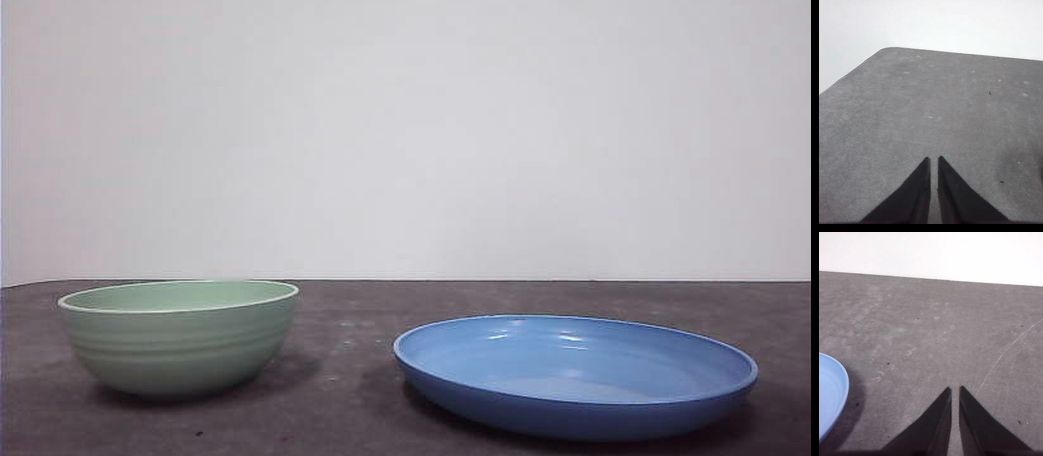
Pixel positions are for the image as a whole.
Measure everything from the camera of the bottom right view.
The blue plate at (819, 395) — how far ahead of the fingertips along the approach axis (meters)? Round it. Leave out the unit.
0.12
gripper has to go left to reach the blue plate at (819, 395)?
Yep
